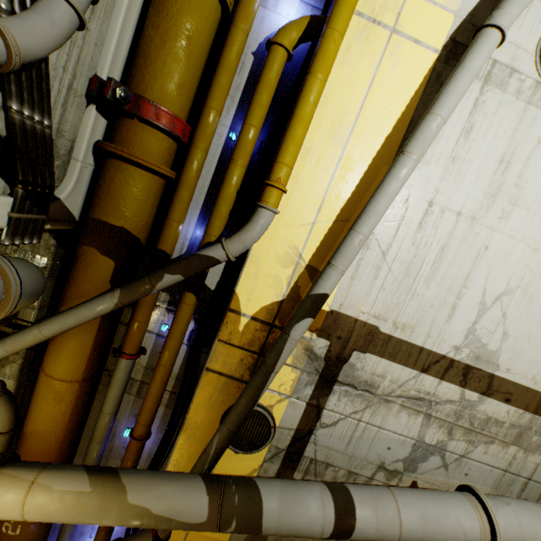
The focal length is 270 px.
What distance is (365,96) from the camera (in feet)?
11.3

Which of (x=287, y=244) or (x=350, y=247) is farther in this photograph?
(x=287, y=244)

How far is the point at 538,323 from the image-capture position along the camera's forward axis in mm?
3976

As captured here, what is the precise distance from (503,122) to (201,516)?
5.92 m

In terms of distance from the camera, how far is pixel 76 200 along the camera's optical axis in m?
3.38

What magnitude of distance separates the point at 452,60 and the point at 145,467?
296 inches

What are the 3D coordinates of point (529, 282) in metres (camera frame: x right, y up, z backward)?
(3.69, -0.18, -3.88)

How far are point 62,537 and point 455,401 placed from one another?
21.2 feet

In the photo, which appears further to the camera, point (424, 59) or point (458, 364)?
point (458, 364)

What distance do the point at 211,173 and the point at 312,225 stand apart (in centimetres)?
166

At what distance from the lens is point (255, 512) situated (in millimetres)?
2912

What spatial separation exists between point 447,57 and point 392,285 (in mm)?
2957

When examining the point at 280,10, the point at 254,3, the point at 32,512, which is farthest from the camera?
the point at 280,10

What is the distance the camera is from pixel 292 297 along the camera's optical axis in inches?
150

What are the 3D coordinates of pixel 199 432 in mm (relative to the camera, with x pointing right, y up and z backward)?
(-1057, -2410, -4053)

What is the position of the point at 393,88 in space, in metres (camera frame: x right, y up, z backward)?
(1.56, 2.31, -3.44)

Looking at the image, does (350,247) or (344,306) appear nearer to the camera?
(350,247)

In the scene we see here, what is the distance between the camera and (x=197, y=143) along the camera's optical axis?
3493 mm

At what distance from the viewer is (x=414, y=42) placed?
3.37 meters

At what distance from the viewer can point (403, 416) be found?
4.12 meters

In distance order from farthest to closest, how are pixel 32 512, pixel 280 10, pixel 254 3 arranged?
pixel 280 10
pixel 254 3
pixel 32 512

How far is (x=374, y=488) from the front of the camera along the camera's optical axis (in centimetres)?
324

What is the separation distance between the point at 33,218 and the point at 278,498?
396 centimetres
